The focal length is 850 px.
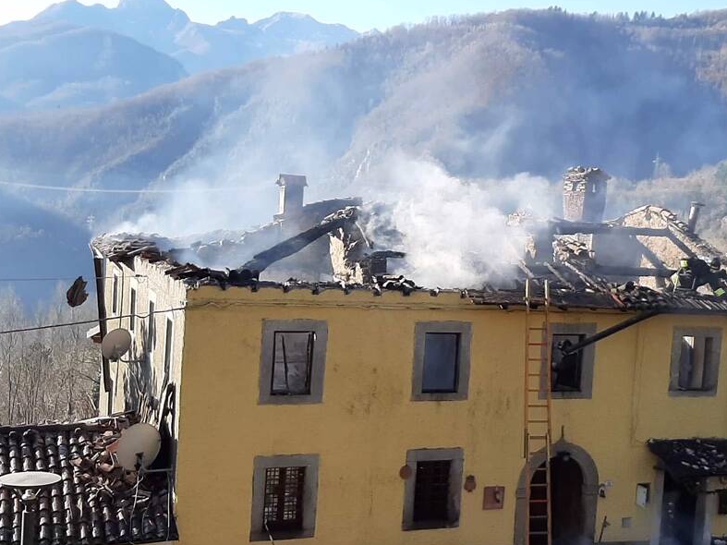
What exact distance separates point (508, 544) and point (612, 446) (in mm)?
2766

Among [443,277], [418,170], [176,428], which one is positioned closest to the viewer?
[176,428]

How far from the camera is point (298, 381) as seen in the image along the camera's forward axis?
48.2ft

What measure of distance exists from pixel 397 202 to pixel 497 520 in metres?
8.48

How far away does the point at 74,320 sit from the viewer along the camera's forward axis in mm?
60400

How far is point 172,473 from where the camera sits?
14.2 m

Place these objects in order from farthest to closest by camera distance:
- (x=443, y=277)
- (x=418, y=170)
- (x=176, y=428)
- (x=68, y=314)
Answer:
(x=68, y=314)
(x=418, y=170)
(x=443, y=277)
(x=176, y=428)

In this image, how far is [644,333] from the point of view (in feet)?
53.1

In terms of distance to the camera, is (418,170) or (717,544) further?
(418,170)

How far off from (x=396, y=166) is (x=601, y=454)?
17.0 m

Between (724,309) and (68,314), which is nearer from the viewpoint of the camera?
(724,309)

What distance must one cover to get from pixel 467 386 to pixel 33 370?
31.2 meters

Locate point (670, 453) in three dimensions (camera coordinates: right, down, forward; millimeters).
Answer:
(5948, 3504, 16048)

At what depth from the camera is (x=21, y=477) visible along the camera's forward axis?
9949 mm

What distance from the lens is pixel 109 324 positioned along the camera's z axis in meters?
24.7

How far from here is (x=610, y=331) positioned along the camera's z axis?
15127 mm

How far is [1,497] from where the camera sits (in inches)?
540

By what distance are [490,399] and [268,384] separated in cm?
413

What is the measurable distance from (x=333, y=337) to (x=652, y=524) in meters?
7.70

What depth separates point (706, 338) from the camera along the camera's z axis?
16.6 meters

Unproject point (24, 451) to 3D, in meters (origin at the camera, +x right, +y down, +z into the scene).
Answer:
(-5.69, 3.02, 14.85)

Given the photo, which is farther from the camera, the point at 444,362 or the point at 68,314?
the point at 68,314

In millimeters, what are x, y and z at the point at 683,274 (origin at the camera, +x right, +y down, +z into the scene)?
(6679, 49, 17267)
